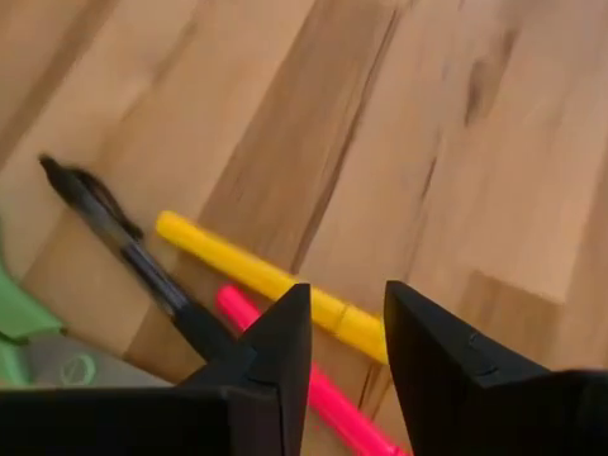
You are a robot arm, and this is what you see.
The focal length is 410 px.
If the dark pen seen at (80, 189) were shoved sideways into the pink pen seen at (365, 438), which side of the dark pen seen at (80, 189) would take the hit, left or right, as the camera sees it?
right
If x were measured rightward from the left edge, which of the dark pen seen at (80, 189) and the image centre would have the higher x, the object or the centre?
the centre
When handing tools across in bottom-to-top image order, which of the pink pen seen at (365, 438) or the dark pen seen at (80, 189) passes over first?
the pink pen
